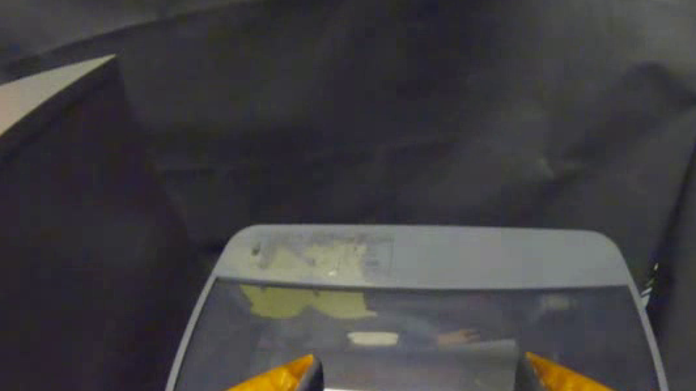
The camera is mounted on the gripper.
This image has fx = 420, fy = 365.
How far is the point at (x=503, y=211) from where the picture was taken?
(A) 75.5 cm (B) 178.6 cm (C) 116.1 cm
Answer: A
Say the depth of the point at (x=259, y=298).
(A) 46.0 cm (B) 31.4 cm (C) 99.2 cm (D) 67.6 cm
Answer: B
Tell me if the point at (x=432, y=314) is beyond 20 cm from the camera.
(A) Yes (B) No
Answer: A
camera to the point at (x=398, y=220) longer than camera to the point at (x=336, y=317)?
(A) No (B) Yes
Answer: B
